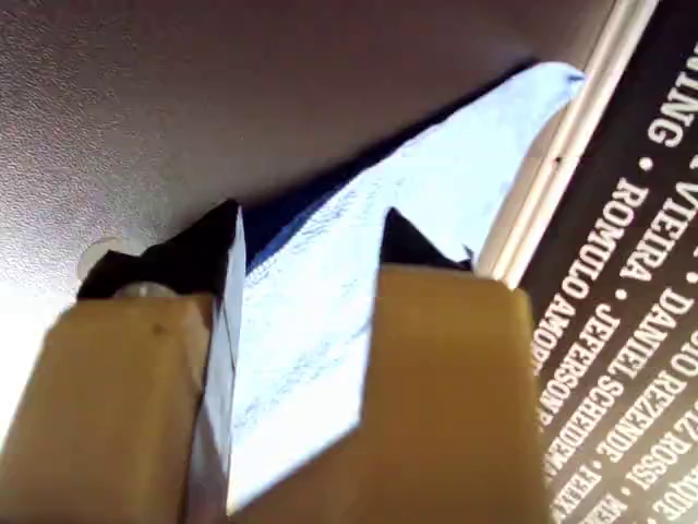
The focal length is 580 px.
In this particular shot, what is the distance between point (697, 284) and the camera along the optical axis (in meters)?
0.542

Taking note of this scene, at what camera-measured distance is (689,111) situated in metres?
0.475

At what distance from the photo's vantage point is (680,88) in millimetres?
471
